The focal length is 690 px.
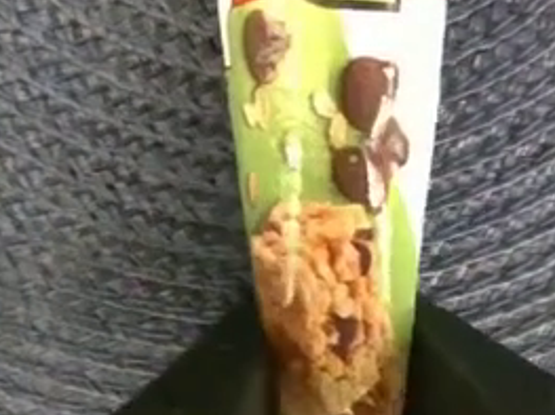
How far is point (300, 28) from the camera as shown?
0.244ft

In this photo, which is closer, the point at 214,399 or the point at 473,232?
the point at 214,399

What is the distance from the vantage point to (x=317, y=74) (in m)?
0.08

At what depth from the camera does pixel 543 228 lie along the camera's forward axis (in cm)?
10.7

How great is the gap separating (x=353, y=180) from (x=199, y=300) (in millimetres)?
37

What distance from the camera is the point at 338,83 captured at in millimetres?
76

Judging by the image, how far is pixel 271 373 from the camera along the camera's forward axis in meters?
0.09

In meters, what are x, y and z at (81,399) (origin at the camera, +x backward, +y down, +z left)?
(-0.107, 0.030, 0.031)

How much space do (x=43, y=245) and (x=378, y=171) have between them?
0.168 ft

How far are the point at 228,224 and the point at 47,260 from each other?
0.03m

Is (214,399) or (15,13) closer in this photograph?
(214,399)

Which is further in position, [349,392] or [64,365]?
[64,365]

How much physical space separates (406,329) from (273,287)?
17 mm

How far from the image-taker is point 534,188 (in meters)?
0.10

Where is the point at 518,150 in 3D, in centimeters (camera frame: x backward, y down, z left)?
(-10.3, -0.9, -3.6)

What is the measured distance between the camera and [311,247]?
0.08 metres

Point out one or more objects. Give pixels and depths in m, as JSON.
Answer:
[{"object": "red-and-green granola bar", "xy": [330, 152], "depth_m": 0.078}]

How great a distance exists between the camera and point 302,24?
0.07 metres
